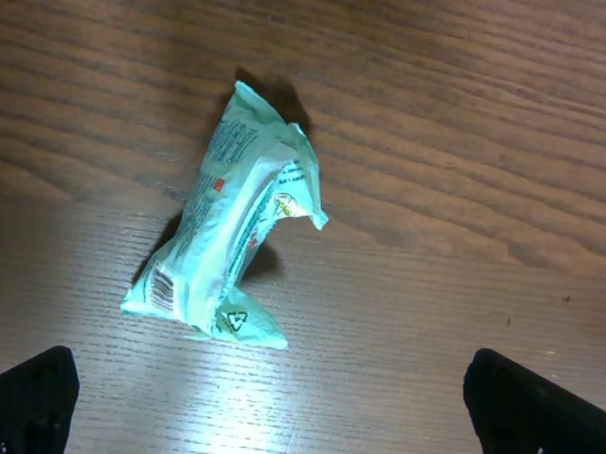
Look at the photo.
- Do you need to move left to be aligned with the barcode located at column 162, row 283? Yes or no?
= yes
- How far would my fingertips travel in a straight line to get to the green packet located at column 258, row 175? (in m) Just the number.
= 0.091
- Along the approach vector, what's the offset from the TCP to the barcode located at column 162, row 283? (in m) Just the number.
= 0.082
